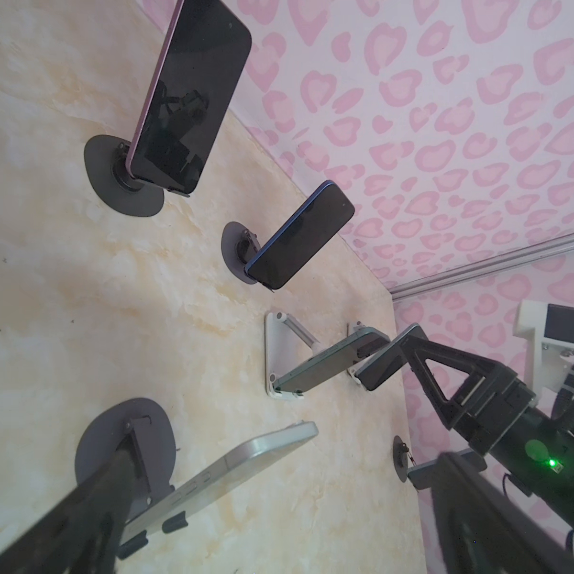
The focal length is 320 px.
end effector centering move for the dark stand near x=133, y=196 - left: 150 mm, then up: 17 mm
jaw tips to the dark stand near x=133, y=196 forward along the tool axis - 279 mm
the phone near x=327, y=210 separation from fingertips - 325 mm
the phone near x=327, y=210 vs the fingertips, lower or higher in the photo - higher
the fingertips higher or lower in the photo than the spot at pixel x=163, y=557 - higher
